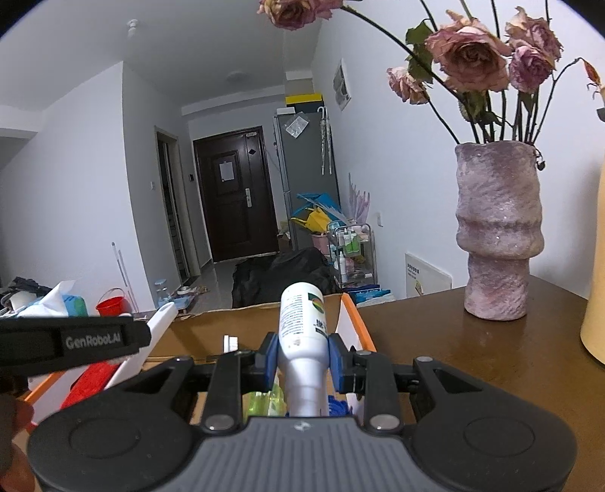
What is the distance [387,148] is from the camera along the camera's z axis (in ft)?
4.37

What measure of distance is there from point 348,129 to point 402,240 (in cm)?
112.9

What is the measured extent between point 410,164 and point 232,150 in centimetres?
384.2

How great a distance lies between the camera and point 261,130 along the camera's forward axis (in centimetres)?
414.3

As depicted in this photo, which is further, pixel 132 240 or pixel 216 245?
pixel 216 245

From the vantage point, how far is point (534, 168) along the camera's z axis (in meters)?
0.25

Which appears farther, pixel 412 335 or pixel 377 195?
pixel 377 195

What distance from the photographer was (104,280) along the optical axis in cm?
234.9

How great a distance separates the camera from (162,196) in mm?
3020

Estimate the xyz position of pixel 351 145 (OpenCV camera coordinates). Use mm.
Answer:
(368, -983, 1995)

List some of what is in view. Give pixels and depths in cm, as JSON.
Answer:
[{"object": "wooden table", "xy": [453, 340], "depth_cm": 31.2}, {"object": "roses", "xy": [472, 64], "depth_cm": 14.5}]

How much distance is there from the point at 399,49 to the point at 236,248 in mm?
4126

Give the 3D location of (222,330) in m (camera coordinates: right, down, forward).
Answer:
(-0.104, 0.074, 0.347)

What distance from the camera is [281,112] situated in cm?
257.5

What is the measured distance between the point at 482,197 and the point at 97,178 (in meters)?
2.99

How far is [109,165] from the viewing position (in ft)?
6.86

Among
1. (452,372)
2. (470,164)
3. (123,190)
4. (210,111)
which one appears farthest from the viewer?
(210,111)

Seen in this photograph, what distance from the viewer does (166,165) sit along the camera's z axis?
10.881ft
